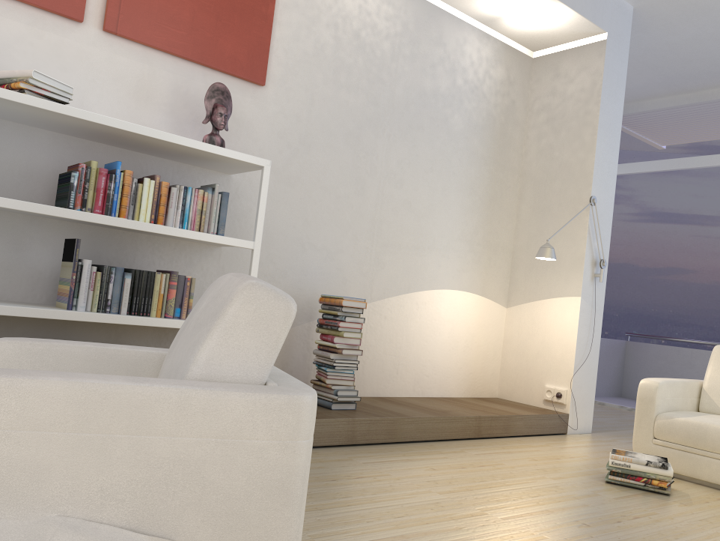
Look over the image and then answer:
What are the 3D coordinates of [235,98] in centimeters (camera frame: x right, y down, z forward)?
(-76, -105, 407)

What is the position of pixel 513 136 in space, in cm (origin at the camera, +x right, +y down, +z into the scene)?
(133, -116, 580)

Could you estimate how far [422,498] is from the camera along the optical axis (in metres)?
2.92

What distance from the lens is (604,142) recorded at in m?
5.42

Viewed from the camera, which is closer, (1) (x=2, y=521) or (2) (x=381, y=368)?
(1) (x=2, y=521)

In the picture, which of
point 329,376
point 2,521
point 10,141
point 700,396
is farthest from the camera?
point 700,396

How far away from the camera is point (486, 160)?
559 cm

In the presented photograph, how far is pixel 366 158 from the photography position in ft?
15.6

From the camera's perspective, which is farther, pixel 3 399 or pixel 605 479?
pixel 605 479

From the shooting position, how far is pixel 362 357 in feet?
15.7

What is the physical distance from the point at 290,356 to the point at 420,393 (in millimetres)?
1278

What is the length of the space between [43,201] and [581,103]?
4173 mm

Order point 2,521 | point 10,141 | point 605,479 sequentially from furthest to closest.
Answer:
point 605,479 → point 10,141 → point 2,521

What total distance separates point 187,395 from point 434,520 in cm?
150

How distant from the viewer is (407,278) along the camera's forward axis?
5.05 meters

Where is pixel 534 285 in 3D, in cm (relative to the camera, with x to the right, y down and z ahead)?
(148, 12, 562)

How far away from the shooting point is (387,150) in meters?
4.87

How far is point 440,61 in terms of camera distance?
520 centimetres

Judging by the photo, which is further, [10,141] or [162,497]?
[10,141]

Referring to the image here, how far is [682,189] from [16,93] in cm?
1087

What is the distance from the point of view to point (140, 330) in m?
3.73

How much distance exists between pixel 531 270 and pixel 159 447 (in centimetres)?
463

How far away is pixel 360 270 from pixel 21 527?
350cm
